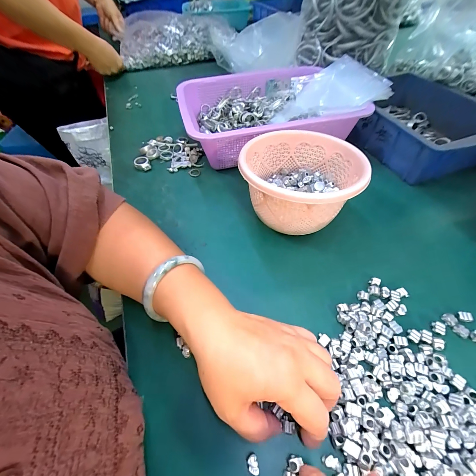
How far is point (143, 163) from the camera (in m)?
0.42
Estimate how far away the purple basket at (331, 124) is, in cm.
44.7
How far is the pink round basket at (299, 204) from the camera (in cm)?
31.5
